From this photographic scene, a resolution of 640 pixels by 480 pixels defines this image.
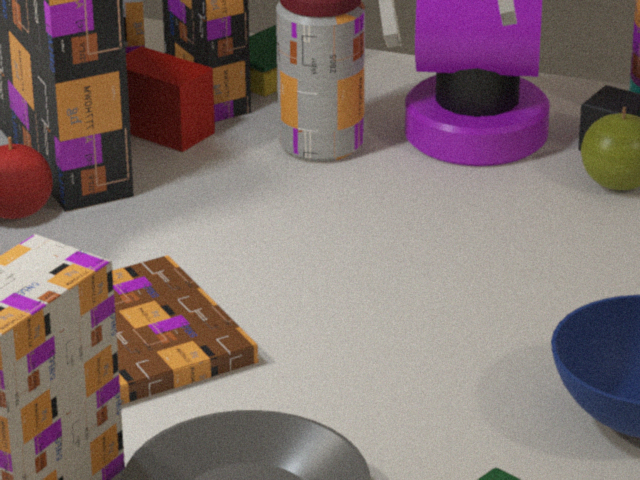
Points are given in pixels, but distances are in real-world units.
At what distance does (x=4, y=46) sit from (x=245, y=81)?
0.696 feet

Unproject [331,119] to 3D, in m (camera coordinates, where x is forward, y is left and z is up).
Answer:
(1.728, -0.009, 0.099)

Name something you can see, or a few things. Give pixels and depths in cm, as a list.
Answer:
- box (169, 99): 175.1 cm

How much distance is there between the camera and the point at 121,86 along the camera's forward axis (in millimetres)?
1650

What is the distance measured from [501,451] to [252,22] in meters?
2.833

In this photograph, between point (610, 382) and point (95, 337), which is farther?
point (610, 382)

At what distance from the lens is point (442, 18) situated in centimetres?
169.8

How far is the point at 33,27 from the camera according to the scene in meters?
1.644

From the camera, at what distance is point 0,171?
1.637 m

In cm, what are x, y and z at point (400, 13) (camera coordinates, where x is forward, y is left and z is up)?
(419.1, -16.0, 45.0)

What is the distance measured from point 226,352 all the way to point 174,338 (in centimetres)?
4.2

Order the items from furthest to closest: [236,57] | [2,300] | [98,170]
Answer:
[236,57] → [98,170] → [2,300]

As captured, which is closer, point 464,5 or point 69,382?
point 69,382

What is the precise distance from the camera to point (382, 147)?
69.89 inches

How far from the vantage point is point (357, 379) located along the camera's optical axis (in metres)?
1.469

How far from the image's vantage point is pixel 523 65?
171.2 cm

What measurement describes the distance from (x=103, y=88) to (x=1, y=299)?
42.6 cm

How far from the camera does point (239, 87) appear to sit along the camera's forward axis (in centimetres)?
181.4
